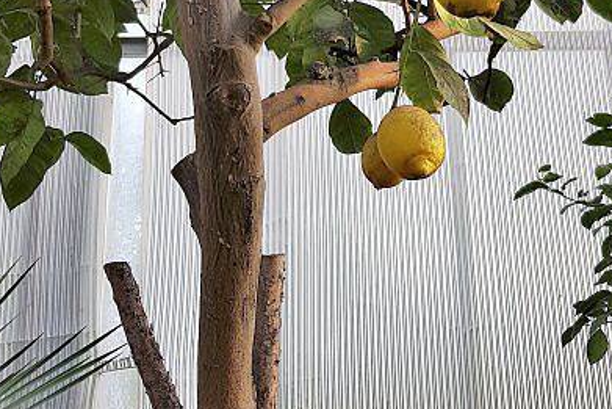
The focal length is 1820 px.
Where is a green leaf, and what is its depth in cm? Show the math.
Position in the image: (431, 74)
Opposite edges: (407, 35), (465, 119)
Apparent size = sqrt((465 - 407)^2 + (119 - 35)^2) = 102 px
Real size ≈ 9.1 cm
Depth = focal length * real size / apparent size = 1820 * 9.1 / 102 = 162.4 cm
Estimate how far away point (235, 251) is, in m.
1.36
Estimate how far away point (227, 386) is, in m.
1.40
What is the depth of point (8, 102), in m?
1.96
